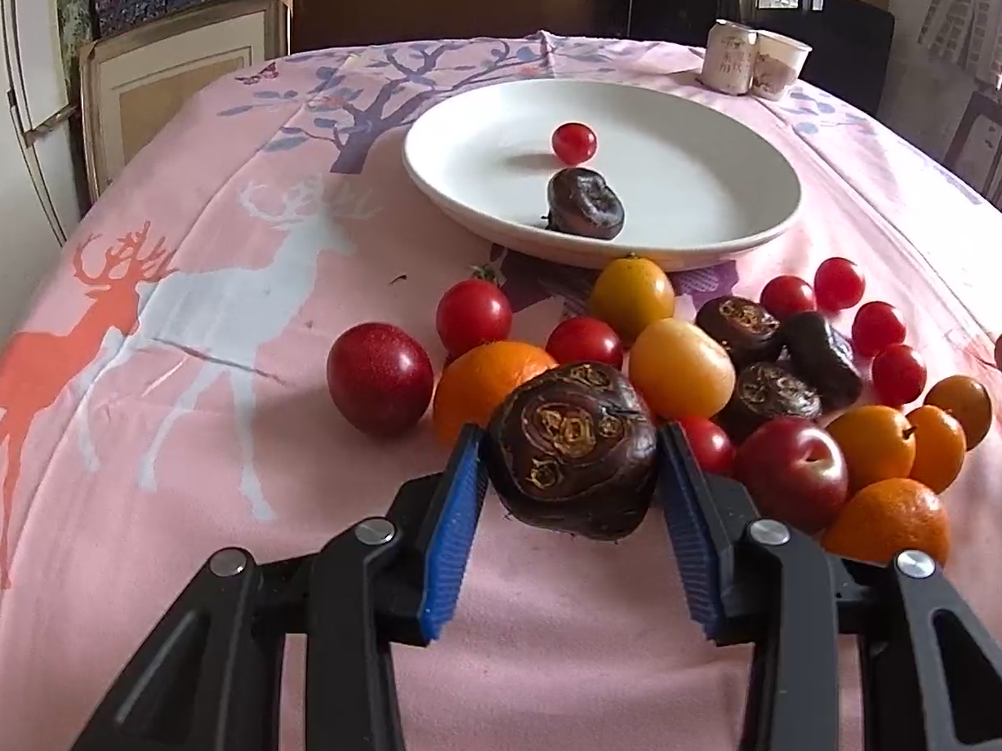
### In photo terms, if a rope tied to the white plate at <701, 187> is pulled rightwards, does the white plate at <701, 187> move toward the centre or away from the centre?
Away from the centre

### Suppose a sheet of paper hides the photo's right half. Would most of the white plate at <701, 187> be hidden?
Yes

